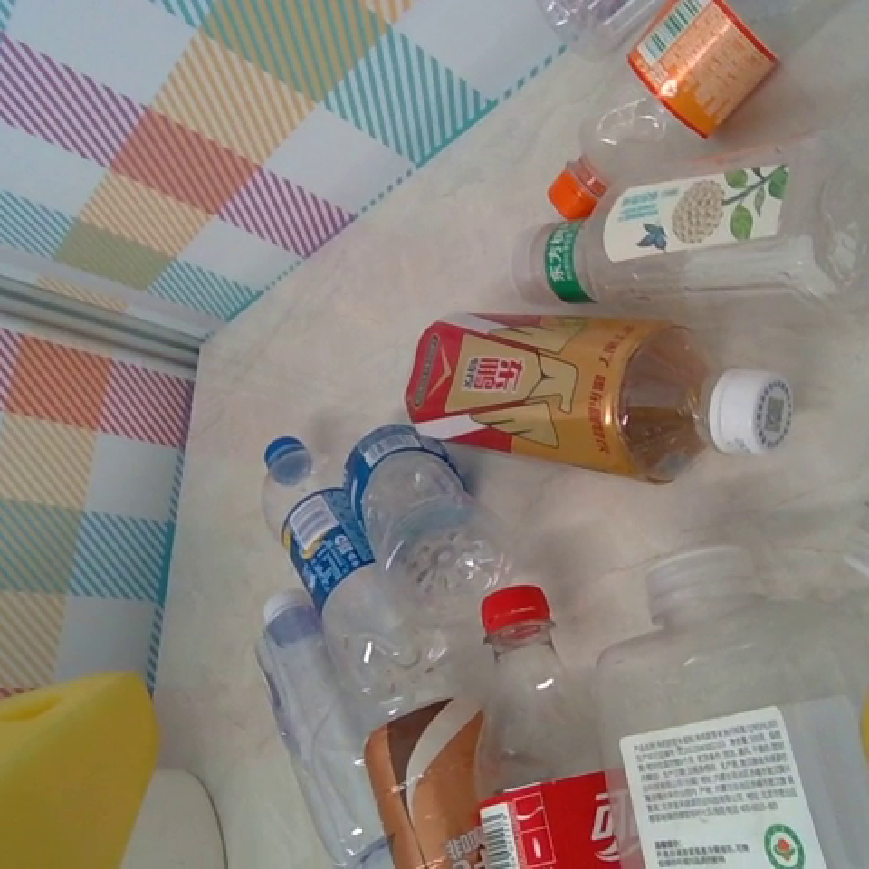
If you walked around to the far side and faced the camera, would the white cap at pixel 750,406 be on your right or left relative to the red label at pixel 545,824?
Answer: left
Putting the white printed label at pixel 734,207 into the spot the red label at pixel 545,824 currently occupies means moving it which way in the image, left or right?
Answer: left
If the white cap at pixel 750,406 gets towed away from the middle of the image, which side goes last, left or right?
Answer: left
Within the frame, could more equal-width items be lined up side by side to the right of the white printed label at pixel 734,207 than to its left?
Answer: no
